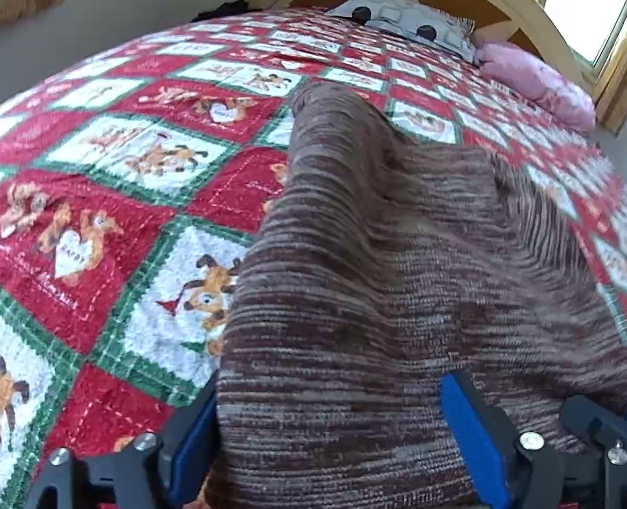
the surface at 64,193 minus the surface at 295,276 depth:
4.6 cm
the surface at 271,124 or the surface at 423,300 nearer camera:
the surface at 423,300
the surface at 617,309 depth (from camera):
19.2 cm
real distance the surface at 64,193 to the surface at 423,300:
19.6 cm
